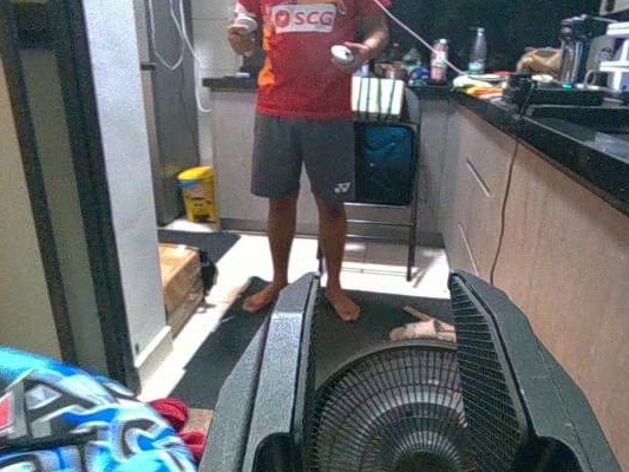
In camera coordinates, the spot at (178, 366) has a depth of 1498 mm.
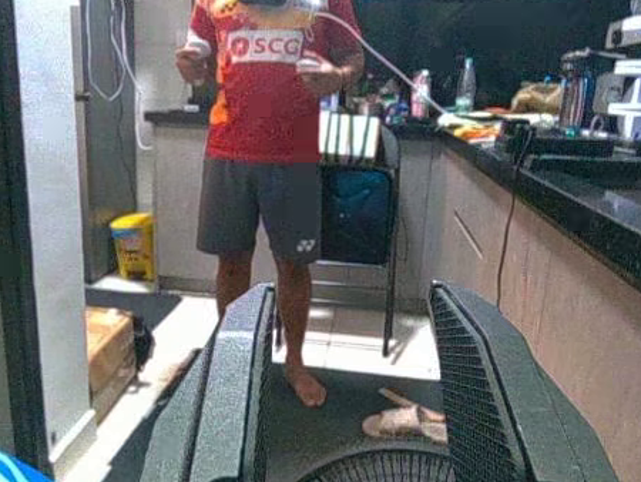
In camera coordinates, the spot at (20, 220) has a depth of 1104 mm.
